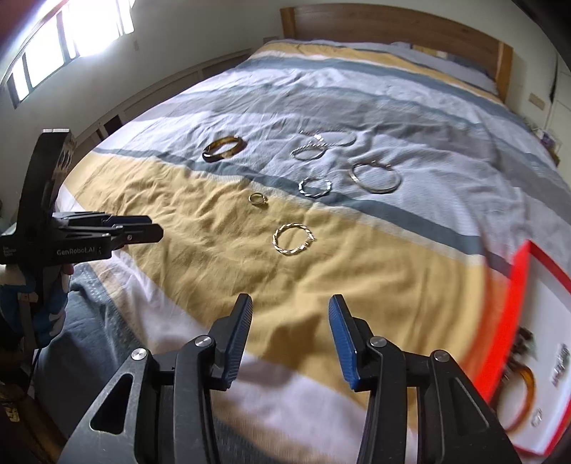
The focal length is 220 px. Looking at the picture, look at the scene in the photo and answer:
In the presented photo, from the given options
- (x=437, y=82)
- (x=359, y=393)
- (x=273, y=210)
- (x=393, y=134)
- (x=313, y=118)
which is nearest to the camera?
(x=359, y=393)

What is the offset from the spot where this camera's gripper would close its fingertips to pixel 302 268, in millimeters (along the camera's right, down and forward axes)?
(10, -13, 75)

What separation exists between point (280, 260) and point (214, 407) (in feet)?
0.487

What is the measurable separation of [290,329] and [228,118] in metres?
0.461

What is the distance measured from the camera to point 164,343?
15.2 cm

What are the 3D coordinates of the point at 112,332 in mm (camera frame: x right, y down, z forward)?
(-189, 94, 162)

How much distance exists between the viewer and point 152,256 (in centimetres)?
22.3

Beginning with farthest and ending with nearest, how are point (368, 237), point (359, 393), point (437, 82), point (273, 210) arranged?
1. point (437, 82)
2. point (273, 210)
3. point (368, 237)
4. point (359, 393)

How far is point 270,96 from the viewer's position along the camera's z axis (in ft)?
1.621

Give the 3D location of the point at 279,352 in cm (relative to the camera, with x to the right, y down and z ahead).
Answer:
(-0.8, 8.3, 15.4)

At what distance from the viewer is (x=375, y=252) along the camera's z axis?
20.0 cm

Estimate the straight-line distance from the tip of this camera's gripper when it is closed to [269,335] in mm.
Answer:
47

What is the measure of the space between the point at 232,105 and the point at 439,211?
1.764 feet

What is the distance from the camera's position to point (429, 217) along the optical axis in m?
0.212

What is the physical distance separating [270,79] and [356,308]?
0.847 metres

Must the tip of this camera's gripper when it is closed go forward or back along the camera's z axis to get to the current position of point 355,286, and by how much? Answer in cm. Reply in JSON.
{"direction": "forward", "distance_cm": 5.1}

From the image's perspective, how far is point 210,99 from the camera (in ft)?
1.893

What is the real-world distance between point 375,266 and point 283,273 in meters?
0.086

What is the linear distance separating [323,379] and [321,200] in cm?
18.5

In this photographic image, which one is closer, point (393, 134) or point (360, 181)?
point (360, 181)

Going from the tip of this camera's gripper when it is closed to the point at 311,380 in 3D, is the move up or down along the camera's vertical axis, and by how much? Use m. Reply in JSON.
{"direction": "down", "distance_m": 0.068}

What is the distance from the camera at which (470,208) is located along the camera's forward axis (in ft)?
0.684

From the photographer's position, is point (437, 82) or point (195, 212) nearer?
point (195, 212)

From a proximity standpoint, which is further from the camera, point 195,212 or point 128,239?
point 195,212

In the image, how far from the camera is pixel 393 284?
177mm

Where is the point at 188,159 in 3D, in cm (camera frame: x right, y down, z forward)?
(-18.3, -15.1, 34.7)

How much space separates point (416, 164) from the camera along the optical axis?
26.8 centimetres
